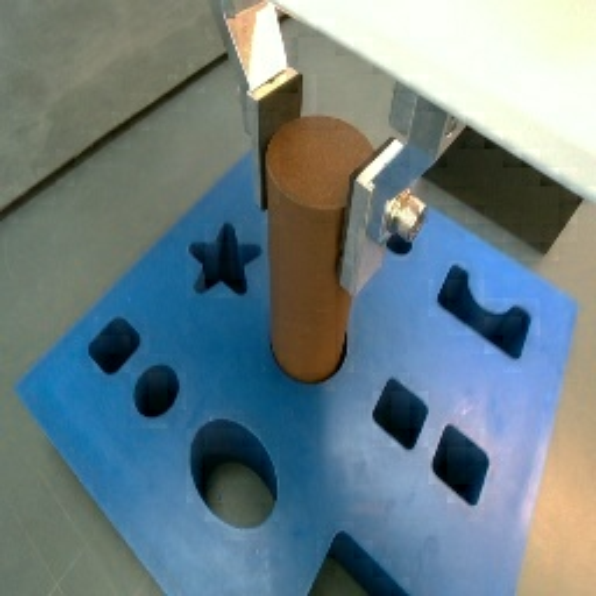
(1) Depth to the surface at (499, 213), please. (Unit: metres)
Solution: ~0.318 metres
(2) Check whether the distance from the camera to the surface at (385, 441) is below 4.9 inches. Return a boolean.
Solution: false
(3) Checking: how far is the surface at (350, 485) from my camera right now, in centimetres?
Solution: ~16.9 centimetres
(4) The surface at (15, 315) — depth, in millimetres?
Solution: ~263 millimetres
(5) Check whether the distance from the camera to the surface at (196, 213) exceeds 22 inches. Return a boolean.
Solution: false
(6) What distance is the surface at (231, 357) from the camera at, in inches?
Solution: ~7.7 inches
